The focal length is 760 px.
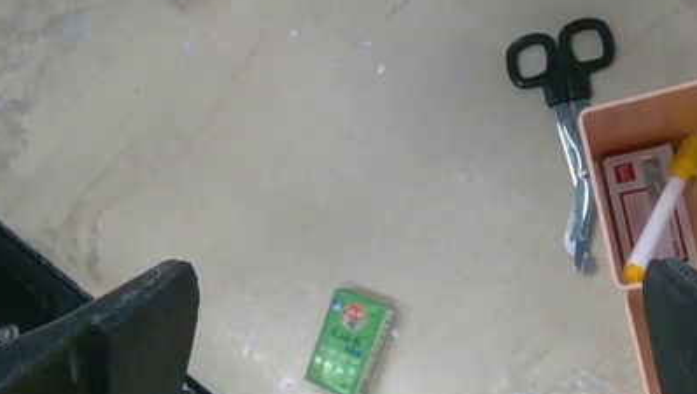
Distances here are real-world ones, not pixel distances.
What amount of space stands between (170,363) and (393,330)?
12.71 inches

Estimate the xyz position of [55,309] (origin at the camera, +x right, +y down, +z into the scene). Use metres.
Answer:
(-0.200, 0.077, 0.545)

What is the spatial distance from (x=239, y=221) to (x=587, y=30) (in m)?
0.251

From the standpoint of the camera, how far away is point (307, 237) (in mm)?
486

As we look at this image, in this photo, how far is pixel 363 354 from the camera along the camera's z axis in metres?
0.436

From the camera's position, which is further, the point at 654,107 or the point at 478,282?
the point at 478,282

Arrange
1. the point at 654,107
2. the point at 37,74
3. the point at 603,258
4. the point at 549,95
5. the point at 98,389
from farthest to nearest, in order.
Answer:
the point at 37,74 → the point at 549,95 → the point at 603,258 → the point at 654,107 → the point at 98,389

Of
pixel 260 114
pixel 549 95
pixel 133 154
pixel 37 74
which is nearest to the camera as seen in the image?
pixel 549 95

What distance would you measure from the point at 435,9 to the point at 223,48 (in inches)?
6.07

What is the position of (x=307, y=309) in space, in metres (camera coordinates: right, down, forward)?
(-0.024, 0.069, 0.477)

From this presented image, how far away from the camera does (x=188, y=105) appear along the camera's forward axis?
0.543 metres

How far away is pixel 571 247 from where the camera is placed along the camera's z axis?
16.33 inches

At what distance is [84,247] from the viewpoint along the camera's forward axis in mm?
556

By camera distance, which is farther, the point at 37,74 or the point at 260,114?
the point at 37,74

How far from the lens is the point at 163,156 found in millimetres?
543

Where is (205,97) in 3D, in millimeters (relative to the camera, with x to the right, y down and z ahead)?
(-97, -69, 538)

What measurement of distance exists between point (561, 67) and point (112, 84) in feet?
1.069

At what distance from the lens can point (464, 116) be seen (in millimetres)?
458

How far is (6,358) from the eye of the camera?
0.100 metres

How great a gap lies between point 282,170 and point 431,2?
14.4 centimetres

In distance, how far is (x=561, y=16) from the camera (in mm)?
445

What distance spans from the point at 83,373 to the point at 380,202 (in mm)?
370
